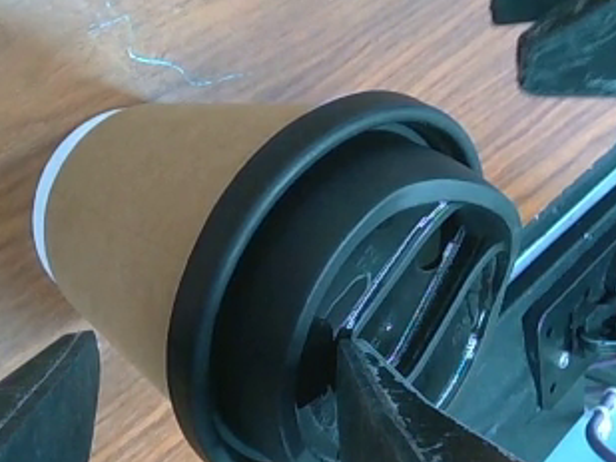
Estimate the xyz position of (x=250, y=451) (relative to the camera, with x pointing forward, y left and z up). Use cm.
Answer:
(15.2, 1.1, -4.3)

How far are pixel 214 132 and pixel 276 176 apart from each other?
30mm

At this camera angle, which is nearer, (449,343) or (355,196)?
(355,196)

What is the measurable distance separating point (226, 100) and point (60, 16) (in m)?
0.06

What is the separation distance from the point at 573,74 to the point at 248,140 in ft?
0.20

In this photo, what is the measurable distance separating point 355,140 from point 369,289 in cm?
2.9

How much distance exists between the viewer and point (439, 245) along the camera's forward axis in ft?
0.53

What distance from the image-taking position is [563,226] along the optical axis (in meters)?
0.43

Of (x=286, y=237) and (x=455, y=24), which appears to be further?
(x=455, y=24)

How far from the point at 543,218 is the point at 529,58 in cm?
28.5

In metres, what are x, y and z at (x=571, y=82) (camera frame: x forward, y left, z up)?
(0.146, -0.048, 0.027)

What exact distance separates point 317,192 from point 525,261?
11.56 inches

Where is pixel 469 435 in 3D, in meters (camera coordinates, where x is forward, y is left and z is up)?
(0.098, -0.020, -0.025)

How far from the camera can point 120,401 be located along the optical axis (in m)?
0.25

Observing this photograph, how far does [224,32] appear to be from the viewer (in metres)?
0.24

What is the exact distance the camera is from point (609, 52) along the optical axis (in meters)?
0.14

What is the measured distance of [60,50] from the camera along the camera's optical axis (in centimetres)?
20.3

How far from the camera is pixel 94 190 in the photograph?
0.18 m

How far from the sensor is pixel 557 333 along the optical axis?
43.7cm

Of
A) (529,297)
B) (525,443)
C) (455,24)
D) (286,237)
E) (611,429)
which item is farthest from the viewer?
(611,429)

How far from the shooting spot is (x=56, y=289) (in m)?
0.22

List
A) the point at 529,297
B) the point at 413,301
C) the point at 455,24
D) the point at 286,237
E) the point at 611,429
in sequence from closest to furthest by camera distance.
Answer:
the point at 286,237 → the point at 413,301 → the point at 455,24 → the point at 529,297 → the point at 611,429

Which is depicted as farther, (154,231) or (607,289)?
(607,289)
